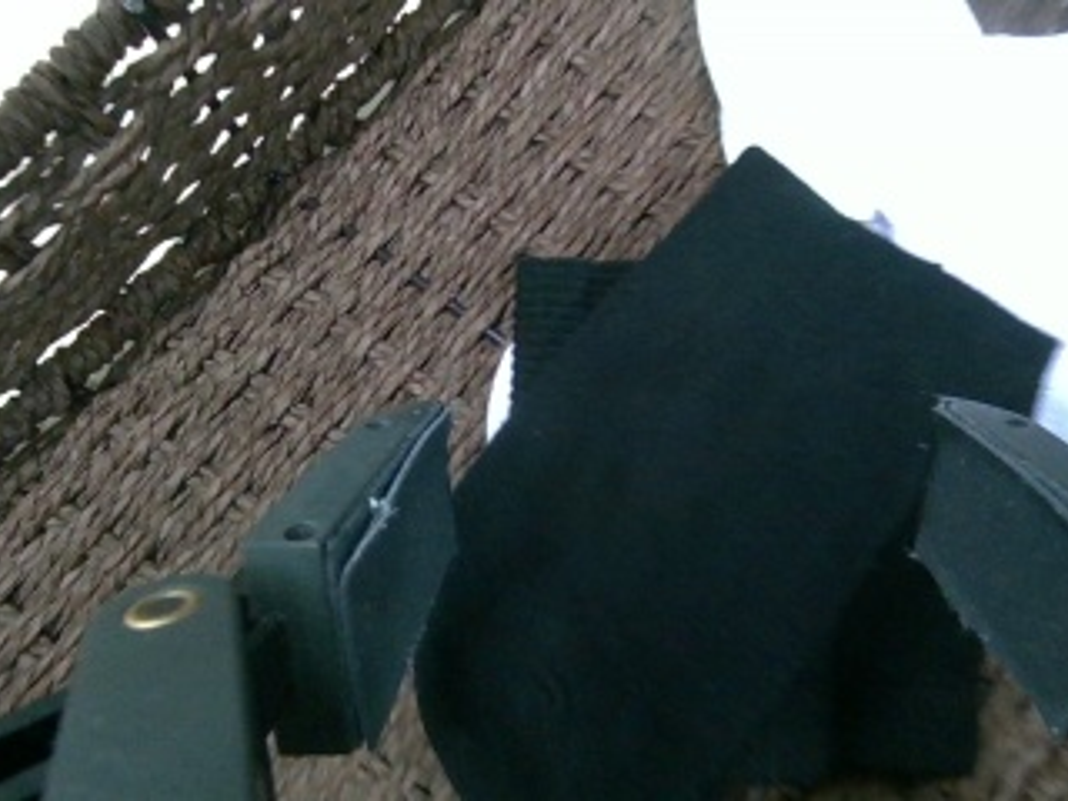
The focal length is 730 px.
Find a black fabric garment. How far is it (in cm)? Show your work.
Location: (689, 495)
Edge pixels: (528, 393), (838, 630)
Size in pixels = √((838 - 528)² + (630 - 393)²) = 390 px
True size ≈ 8.7 cm
Depth = focal length · true size / size in pixels = 730 · 8.7 / 390 = 16.3 cm
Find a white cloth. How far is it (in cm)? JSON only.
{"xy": [999, 138], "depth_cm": 18.9}
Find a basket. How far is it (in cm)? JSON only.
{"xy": [282, 171], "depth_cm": 19.1}
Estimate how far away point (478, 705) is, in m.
0.154
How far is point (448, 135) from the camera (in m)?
0.198
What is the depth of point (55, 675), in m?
0.166
